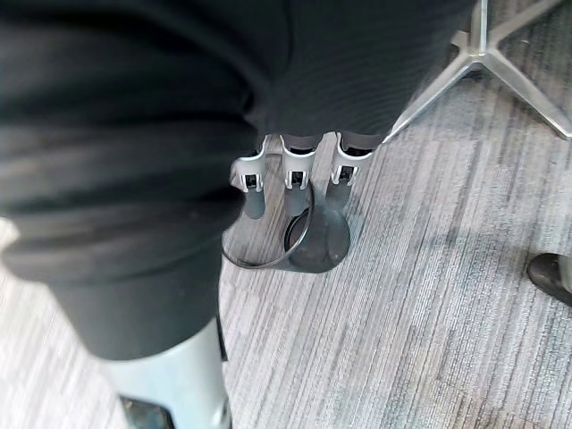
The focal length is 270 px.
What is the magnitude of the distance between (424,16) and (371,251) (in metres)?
0.56

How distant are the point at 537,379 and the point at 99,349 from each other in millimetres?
593

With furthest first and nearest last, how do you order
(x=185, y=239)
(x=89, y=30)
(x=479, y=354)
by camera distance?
(x=479, y=354) > (x=185, y=239) > (x=89, y=30)

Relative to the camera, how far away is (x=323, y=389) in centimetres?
56.6

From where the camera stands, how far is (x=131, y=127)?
0.146 feet

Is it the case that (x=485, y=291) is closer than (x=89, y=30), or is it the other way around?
(x=89, y=30)

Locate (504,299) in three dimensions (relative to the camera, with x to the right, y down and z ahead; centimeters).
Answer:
(37.5, 12.5, 44.6)

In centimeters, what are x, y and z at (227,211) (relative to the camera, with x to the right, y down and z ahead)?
(-1.2, -0.3, 6.2)

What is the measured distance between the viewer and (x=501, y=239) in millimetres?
467

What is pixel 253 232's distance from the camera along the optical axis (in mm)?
764

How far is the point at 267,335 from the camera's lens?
667mm

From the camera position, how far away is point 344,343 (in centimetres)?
56.3

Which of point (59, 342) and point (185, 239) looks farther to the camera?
point (59, 342)

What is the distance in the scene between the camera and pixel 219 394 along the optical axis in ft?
0.24

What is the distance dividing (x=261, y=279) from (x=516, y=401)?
53.3 centimetres

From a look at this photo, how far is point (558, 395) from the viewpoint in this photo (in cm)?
38.6

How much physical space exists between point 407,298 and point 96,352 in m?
0.55

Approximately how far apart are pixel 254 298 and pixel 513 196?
0.59m

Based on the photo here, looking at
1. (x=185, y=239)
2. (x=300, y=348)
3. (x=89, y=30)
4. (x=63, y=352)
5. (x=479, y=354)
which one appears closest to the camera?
(x=89, y=30)

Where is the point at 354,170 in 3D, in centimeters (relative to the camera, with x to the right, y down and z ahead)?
(4.0, -2.9, 14.3)

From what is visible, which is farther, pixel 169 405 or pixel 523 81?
pixel 523 81

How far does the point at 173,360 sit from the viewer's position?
64mm

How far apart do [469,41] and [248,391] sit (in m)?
0.87
